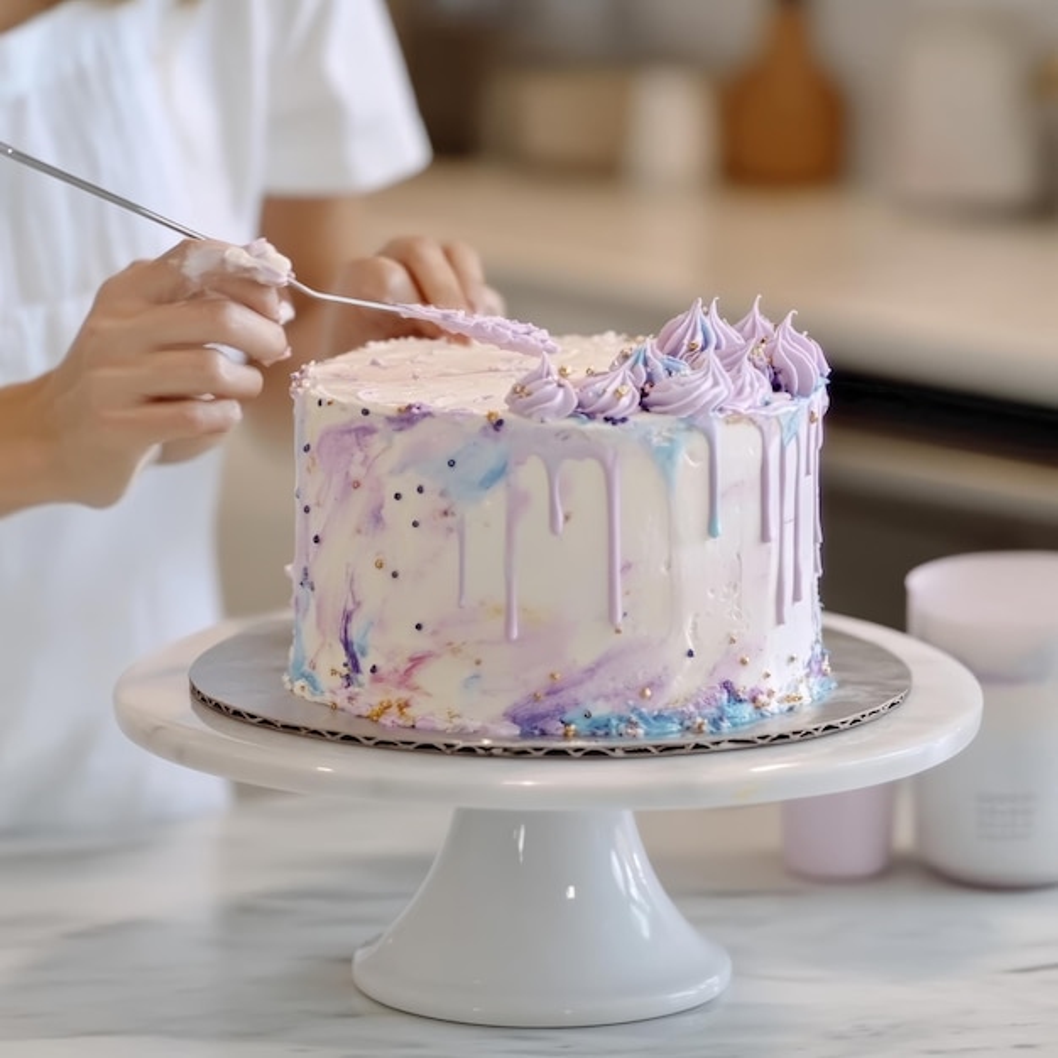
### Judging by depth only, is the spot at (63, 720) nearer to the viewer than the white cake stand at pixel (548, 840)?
no

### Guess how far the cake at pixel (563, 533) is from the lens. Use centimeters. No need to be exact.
~112 centimeters

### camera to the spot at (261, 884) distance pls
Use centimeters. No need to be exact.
~127 centimeters

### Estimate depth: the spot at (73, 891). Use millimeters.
~1263 millimeters

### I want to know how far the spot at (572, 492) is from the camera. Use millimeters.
~1117 millimeters

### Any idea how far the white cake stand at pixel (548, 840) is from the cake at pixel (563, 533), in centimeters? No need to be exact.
~12 centimeters

